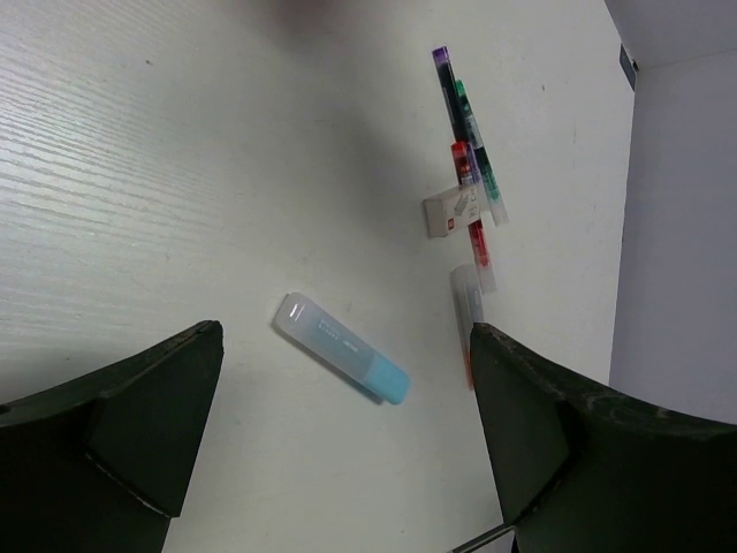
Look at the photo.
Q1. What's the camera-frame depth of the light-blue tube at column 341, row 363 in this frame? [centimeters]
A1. Approximately 27.8 centimeters

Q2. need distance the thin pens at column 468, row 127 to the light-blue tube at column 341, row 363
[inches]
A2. Approximately 9.0 inches

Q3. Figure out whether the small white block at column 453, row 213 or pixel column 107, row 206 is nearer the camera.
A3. Pixel column 107, row 206

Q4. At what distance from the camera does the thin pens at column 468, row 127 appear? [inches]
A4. Approximately 14.9 inches

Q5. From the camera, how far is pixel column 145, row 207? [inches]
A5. Approximately 7.9 inches

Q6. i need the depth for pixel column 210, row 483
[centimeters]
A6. Approximately 23.0 centimeters

